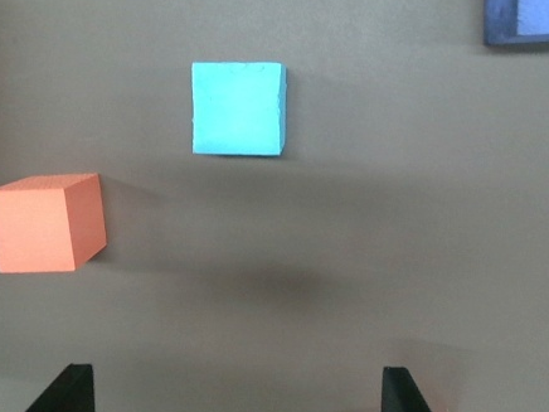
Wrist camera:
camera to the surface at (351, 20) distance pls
35.8 cm
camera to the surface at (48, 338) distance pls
44.0 cm
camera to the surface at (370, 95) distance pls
37.0 cm
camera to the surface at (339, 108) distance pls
37.4 cm
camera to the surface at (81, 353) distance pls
44.2 cm
